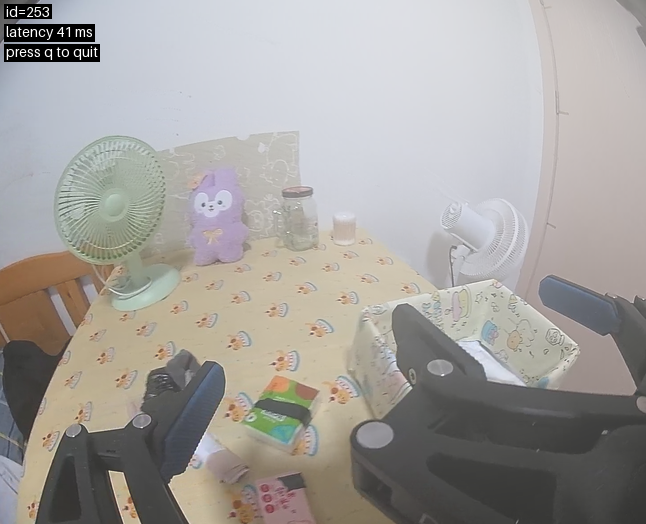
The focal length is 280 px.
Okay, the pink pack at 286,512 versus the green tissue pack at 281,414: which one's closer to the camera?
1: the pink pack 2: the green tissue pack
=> 1
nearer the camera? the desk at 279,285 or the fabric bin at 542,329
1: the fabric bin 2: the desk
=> 1
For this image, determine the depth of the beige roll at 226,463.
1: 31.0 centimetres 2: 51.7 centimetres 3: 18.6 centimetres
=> 3
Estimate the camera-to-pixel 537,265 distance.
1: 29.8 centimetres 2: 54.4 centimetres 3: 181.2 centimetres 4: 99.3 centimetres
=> 4
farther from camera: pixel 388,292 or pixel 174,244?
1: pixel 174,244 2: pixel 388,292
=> 1
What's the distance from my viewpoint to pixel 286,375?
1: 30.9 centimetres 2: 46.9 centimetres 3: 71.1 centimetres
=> 1
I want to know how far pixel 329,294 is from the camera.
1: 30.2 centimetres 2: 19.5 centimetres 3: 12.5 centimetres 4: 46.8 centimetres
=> 4
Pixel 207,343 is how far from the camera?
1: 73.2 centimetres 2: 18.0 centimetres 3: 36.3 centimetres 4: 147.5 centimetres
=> 3
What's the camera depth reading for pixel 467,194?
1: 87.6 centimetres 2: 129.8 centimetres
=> 1
